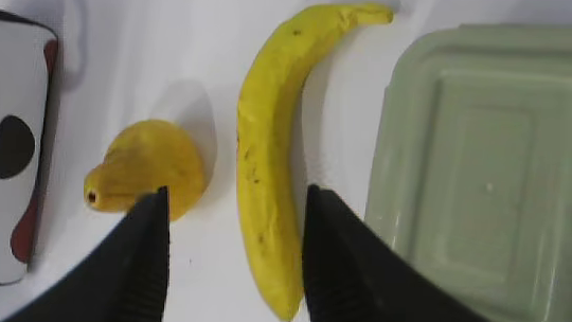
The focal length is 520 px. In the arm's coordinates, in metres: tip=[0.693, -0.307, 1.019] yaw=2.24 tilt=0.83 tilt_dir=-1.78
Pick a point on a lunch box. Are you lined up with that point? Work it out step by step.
Lunch box: pixel (475, 226)
Where the gripper would land if lowered straight down: (407, 215)
Gap right in the picture ≈ 0.028 m
Gap up in the picture ≈ -0.004 m
Picture right, in the arm's axes = (cos(yaw), sin(yaw)) = (cos(2.24), sin(2.24)) = (-0.620, 0.784)
Picture up, in the arm's axes = (-sin(yaw), cos(yaw)) = (-0.784, -0.620)
Move = gap right × picture right + gap up × picture up = 0.028 × (-0.620, 0.784) + (-0.004) × (-0.784, -0.620) = (-0.014, 0.024) m
Target = tip + move = (0.693, -0.307) + (-0.014, 0.024) = (0.679, -0.283) m
Distance to move = √((-0.014)² + 0.024²) = 0.028 m
Lined up (within 0.02 m)? 0.028 ≥ 0.02, so no
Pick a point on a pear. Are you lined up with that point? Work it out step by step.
Pear: pixel (147, 170)
Where the gripper would land if lowered straight down: (407, 215)
Gap right in the picture ≈ -0.171 m
Gap up in the picture ≈ 0.029 m
Picture right, in the arm's axes = (cos(yaw), sin(yaw)) = (cos(2.24), sin(2.24)) = (-0.620, 0.784)
Picture up, in the arm's axes = (-sin(yaw), cos(yaw)) = (-0.784, -0.620)
Move = gap right × picture right + gap up × picture up = -0.171 × (-0.620, 0.784) + 0.029 × (-0.784, -0.620) = (0.083, -0.152) m
Target = tip + move = (0.693, -0.307) + (0.083, -0.152) = (0.776, -0.459) m
Distance to move = √(0.083² + (-0.152)²) = 0.173 m
Lined up (within 0.02 m)? 0.173 ≥ 0.02, so no
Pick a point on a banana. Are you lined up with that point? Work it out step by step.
Banana: pixel (276, 161)
Where the gripper would land if lowered straight down: (407, 215)
Gap right in the picture ≈ -0.087 m
Gap up in the picture ≈ 0.032 m
Picture right, in the arm's axes = (cos(yaw), sin(yaw)) = (cos(2.24), sin(2.24)) = (-0.620, 0.784)
Picture up, in the arm's axes = (-sin(yaw), cos(yaw)) = (-0.784, -0.620)
Move = gap right × picture right + gap up × picture up = -0.087 × (-0.620, 0.784) + 0.032 × (-0.784, -0.620) = (0.029, -0.088) m
Target = tip + move = (0.693, -0.307) + (0.029, -0.088) = (0.722, -0.395) m
Distance to move = √(0.029² + (-0.088)²) = 0.093 m
Lined up (within 0.02 m)? 0.093 ≥ 0.02, so no
